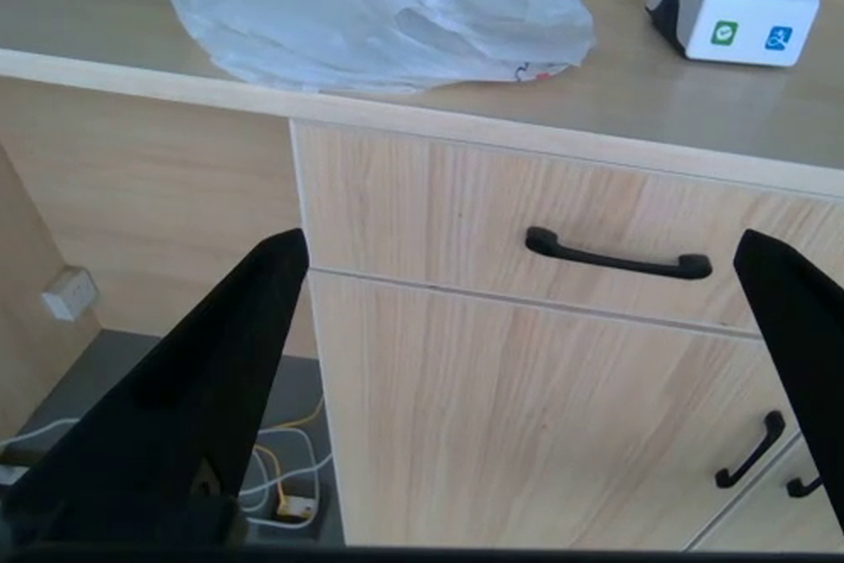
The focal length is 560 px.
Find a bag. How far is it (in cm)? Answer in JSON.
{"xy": [396, 22], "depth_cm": 32.2}
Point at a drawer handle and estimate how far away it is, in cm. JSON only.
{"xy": [543, 242], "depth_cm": 40.3}
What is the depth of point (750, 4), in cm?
40.2
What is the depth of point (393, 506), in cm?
76.5
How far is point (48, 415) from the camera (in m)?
1.268
